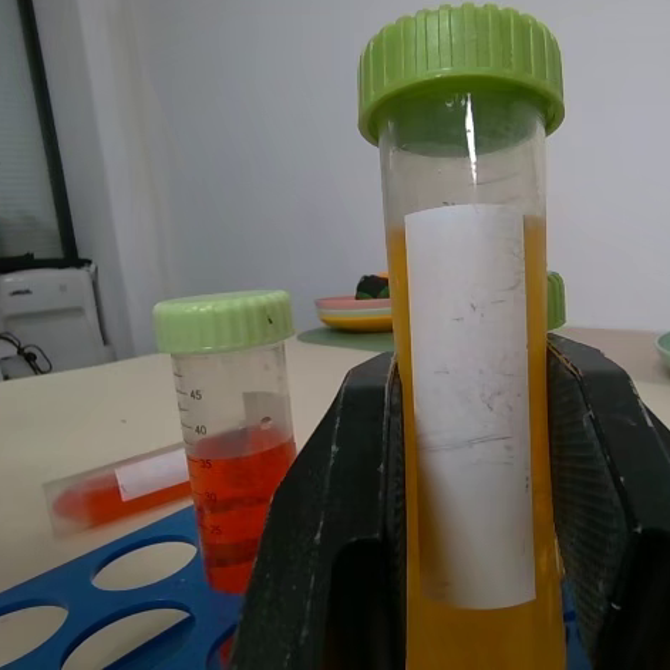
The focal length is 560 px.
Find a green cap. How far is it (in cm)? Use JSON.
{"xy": [477, 47], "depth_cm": 7.6}
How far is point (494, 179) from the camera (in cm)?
8.0
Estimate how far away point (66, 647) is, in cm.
12.4
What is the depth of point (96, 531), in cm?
27.7
